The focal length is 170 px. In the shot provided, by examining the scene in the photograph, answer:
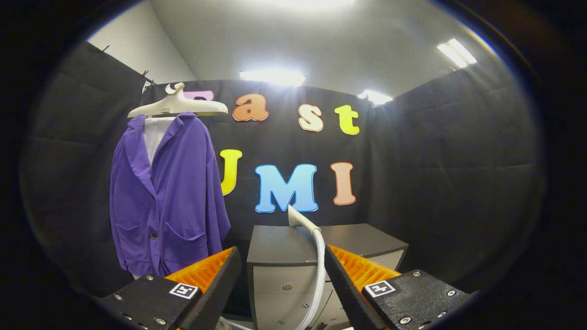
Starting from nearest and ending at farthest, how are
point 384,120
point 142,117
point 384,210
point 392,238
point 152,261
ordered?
point 152,261, point 142,117, point 392,238, point 384,210, point 384,120

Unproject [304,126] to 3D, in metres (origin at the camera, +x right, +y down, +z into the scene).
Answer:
(0.074, -0.282, 1.093)

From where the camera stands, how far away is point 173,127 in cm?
38.3

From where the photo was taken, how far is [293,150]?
1.035 metres

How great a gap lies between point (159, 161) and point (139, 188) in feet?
0.353

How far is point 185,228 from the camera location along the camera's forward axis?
1.189 ft

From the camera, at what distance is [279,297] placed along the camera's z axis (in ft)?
1.235

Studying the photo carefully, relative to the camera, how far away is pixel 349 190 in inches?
41.74

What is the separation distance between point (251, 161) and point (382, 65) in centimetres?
292.4

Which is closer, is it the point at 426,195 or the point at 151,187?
the point at 151,187

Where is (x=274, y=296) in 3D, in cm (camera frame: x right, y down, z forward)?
(-4.7, 44.9, 37.5)

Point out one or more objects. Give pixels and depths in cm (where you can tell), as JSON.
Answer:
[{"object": "purple jacket", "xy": [167, 194], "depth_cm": 35.5}, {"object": "grey cabinet", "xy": [308, 274], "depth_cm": 38.6}, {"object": "white hanger", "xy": [177, 104]}]

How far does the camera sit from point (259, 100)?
106.3 centimetres

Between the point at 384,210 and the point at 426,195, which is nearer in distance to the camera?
the point at 426,195

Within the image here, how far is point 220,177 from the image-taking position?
2.950 feet

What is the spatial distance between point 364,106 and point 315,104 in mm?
428

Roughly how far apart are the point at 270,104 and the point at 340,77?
2.550 meters

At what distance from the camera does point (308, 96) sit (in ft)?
3.823
